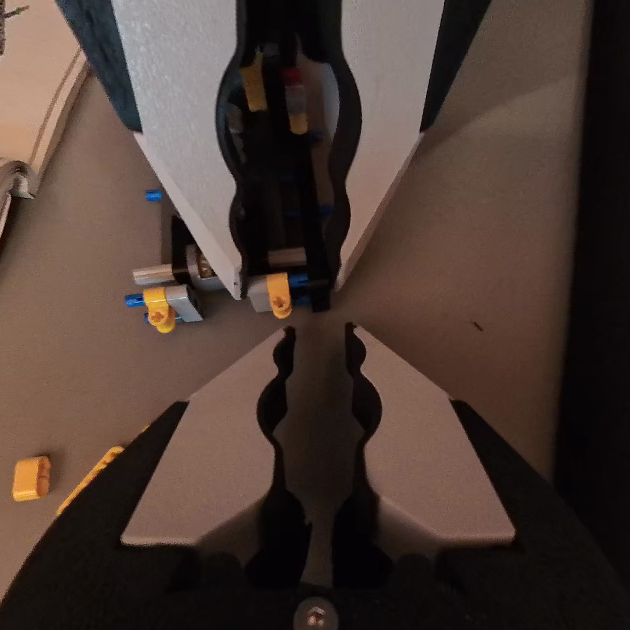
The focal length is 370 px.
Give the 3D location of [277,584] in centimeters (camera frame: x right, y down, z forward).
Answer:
(-1.3, 9.7, 12.1)

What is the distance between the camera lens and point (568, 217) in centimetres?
18.7

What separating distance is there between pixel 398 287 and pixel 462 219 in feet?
0.165

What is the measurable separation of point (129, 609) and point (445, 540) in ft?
0.165

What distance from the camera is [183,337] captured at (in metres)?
0.163

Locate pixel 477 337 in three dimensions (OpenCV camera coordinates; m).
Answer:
(0.072, 0.012, 0.161)

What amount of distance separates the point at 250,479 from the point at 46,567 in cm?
3.4

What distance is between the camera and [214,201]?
0.114 meters

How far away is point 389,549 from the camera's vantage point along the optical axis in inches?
2.65

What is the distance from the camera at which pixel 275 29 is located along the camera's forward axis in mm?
154

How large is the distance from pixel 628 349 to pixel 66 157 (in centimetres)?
27.3

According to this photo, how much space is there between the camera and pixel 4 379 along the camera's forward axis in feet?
0.511

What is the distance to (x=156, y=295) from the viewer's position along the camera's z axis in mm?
144

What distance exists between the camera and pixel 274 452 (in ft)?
0.252

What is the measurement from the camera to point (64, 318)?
168 mm

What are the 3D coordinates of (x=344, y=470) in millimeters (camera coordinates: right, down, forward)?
(12, 62, 138)
